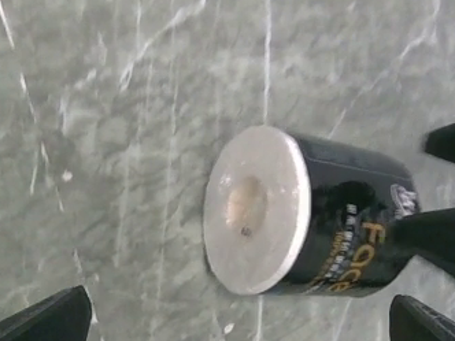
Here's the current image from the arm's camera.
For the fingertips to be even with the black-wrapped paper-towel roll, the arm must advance 110 mm.
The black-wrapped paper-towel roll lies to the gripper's right.
